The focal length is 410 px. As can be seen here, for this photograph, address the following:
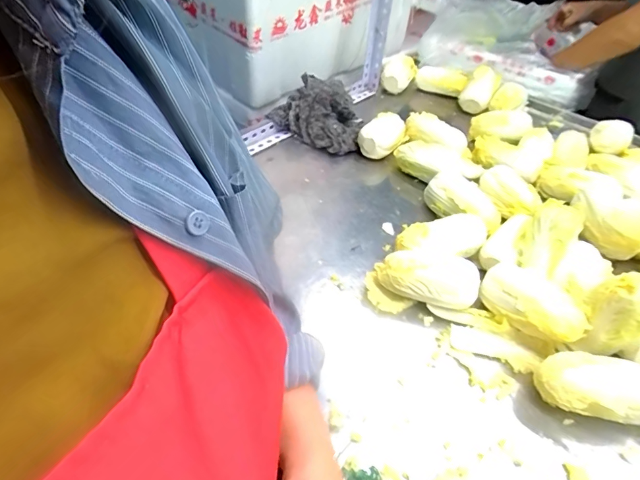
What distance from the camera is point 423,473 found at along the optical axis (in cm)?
41.8

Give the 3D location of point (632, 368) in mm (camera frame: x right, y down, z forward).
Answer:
(359, 147, 472)

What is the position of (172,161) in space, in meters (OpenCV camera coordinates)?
(-0.064, -0.034, 0.179)

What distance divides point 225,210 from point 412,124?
26.98 inches

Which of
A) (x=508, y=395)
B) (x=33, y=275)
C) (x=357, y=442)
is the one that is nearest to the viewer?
(x=33, y=275)

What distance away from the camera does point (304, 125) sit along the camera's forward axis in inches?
32.60

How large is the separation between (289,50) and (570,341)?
0.749 m

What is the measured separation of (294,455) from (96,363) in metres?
0.174

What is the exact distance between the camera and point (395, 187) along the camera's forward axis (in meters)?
0.776

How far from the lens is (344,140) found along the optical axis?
0.802 m

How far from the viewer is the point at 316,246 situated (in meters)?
0.645

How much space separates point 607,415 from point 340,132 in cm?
60.9

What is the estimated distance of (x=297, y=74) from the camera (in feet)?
2.828

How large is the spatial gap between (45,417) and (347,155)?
0.716 m

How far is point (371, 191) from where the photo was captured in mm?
750

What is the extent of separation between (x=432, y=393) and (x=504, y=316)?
0.147 m

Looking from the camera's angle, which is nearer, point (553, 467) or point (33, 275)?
point (33, 275)

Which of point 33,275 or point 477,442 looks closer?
point 33,275

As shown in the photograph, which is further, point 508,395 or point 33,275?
point 508,395

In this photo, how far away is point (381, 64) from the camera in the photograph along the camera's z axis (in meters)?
0.959

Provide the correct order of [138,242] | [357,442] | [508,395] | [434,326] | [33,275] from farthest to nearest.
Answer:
[434,326] → [508,395] → [357,442] → [138,242] → [33,275]

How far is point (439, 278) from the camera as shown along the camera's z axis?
0.523 m

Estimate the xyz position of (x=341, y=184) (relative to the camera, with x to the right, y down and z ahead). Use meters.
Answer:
(0.040, -0.101, 0.751)
